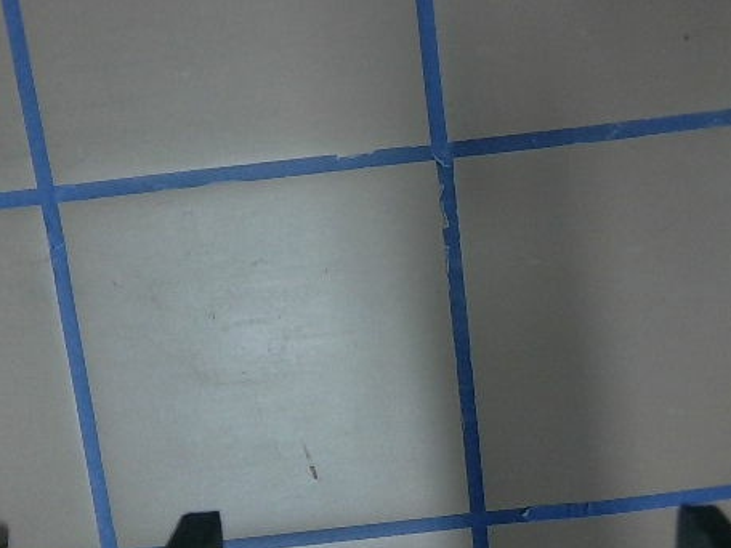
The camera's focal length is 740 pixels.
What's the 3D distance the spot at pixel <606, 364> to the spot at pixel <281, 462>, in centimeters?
22 cm.
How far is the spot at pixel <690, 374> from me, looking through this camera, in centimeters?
47 cm.
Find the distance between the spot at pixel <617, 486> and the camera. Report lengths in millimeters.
481 mm.
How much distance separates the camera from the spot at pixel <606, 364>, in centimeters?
47 cm.
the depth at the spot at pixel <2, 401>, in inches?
19 in.
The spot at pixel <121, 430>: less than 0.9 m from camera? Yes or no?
Yes.
